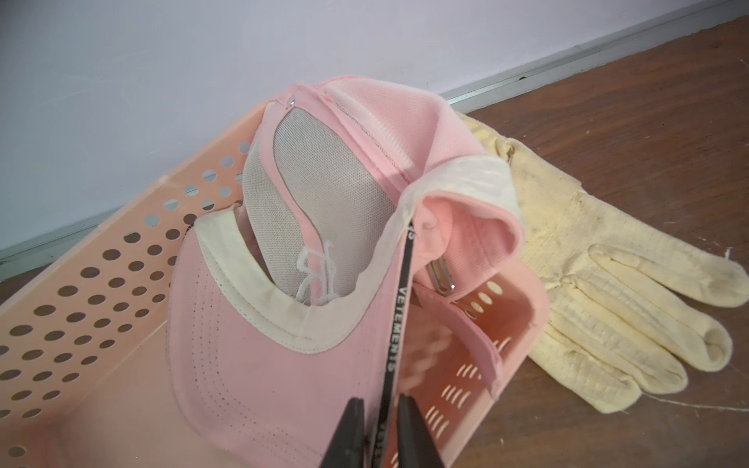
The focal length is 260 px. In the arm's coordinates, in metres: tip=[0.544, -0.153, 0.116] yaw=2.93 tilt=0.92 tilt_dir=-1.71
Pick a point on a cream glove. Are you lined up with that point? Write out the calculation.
Cream glove: at (607, 264)
Spot straight below the gripper: (375, 403)
Error right in the picture: about 0.156 m
Error up in the picture: about 0.078 m
Picture right, in the arm's axes = (cos(yaw), sin(yaw)) = (cos(2.93), sin(2.93)) = (-0.978, 0.210)
Picture up, in the arm's axes = (-sin(yaw), cos(yaw)) = (-0.210, -0.978)
Move = error right * picture right + error up * picture up = 0.156 * (-0.978, 0.210) + 0.078 * (-0.210, -0.978) = (-0.169, -0.044) m
Target = tip + move = (0.544, -0.153) + (-0.169, -0.044) = (0.375, -0.197) m
Length of the move = sqrt((-0.169)^2 + (-0.044)^2) = 0.175 m
Lined up (within 0.02 m)? 0.175 >= 0.02, so no
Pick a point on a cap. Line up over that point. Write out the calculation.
Cap: at (378, 210)
Spot straight below the gripper: (375, 403)
Error right in the picture: about 0.001 m
Error up in the picture: about 0.085 m
Picture right, in the arm's axes = (cos(yaw), sin(yaw)) = (cos(2.93), sin(2.93)) = (-0.978, 0.210)
Picture up, in the arm's axes = (-sin(yaw), cos(yaw)) = (-0.210, -0.978)
Move = error right * picture right + error up * picture up = 0.001 * (-0.978, 0.210) + 0.085 * (-0.210, -0.978) = (-0.019, -0.083) m
Target = tip + move = (0.544, -0.153) + (-0.019, -0.083) = (0.525, -0.236) m
Length of the move = sqrt((-0.019)^2 + (-0.083)^2) = 0.085 m
Lined up before moving (within 0.02 m)? 0.085 >= 0.02, so no
